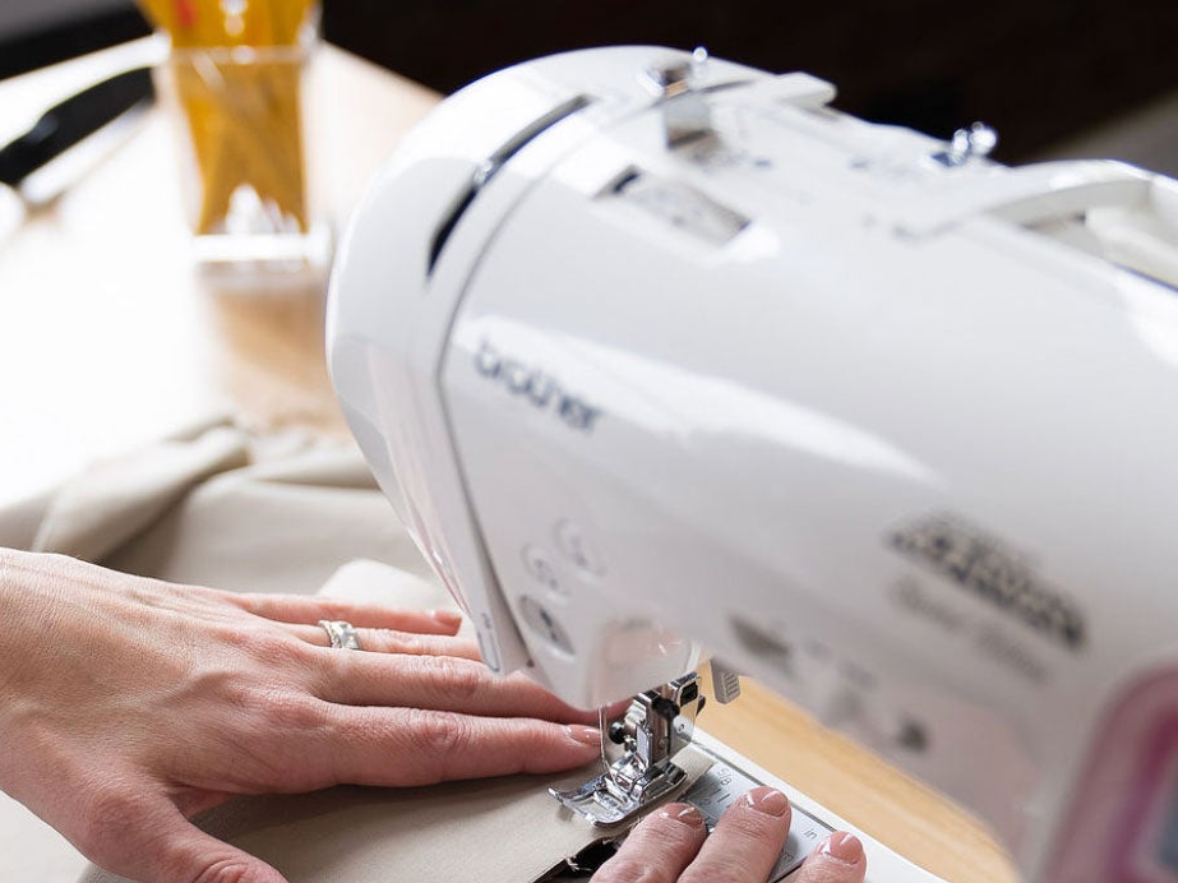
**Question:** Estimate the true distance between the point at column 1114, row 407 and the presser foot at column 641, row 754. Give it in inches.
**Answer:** 6.5 inches

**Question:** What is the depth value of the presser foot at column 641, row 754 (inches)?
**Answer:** 21.8 inches

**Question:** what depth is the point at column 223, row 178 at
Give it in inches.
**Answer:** 30.6 inches

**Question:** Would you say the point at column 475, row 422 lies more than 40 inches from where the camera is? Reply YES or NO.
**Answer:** NO

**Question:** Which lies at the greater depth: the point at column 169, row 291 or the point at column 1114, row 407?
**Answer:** The point at column 169, row 291

